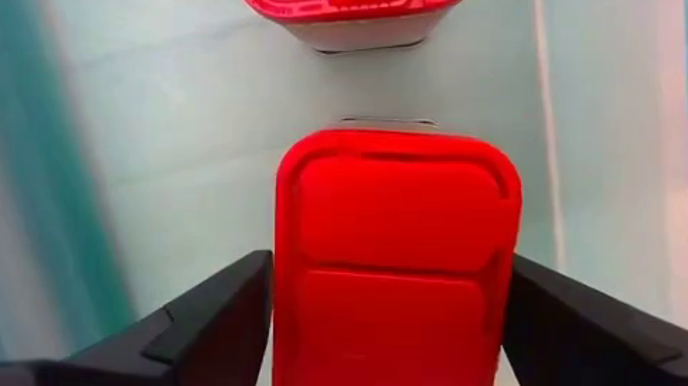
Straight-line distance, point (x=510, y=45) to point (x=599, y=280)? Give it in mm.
92
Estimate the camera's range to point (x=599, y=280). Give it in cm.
17.1
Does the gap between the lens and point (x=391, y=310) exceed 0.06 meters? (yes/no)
Yes.
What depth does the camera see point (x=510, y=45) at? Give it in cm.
15.8
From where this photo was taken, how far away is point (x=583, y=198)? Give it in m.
0.166
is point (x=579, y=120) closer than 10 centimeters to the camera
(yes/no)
No.
